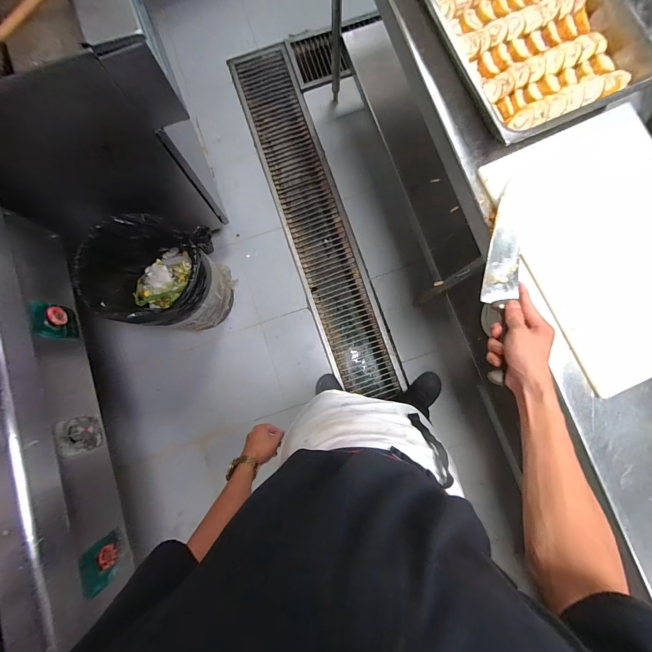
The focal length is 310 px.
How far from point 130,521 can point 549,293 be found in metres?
1.679

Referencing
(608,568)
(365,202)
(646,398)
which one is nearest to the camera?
(608,568)

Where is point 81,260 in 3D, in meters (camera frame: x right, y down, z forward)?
(-0.786, -0.210, 1.003)

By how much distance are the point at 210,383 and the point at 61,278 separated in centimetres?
75.7

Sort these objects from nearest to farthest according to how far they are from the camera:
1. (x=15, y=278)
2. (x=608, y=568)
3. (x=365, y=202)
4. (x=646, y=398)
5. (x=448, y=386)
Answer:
(x=608, y=568)
(x=646, y=398)
(x=15, y=278)
(x=448, y=386)
(x=365, y=202)

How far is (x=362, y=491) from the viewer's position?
286 millimetres

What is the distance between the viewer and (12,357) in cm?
68.2

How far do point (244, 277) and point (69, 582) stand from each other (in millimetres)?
1164

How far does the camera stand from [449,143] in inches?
25.29

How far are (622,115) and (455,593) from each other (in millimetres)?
844

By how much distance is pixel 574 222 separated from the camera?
56.8cm

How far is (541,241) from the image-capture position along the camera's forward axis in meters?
0.559

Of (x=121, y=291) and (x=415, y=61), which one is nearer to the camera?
(x=415, y=61)

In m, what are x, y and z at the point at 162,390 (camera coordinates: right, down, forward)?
(-0.782, 0.307, 1.490)

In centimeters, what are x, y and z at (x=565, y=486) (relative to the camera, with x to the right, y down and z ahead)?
(27.9, 18.6, 36.3)

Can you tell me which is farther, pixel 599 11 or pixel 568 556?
pixel 599 11

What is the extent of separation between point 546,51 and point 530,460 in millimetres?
739

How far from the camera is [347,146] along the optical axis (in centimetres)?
155.7

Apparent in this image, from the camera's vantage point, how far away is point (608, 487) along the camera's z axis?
53.6 centimetres

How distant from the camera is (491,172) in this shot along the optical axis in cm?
58.6

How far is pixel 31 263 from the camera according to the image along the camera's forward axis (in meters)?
0.829

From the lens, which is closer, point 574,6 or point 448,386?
point 574,6

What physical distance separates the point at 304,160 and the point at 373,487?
5.810 ft
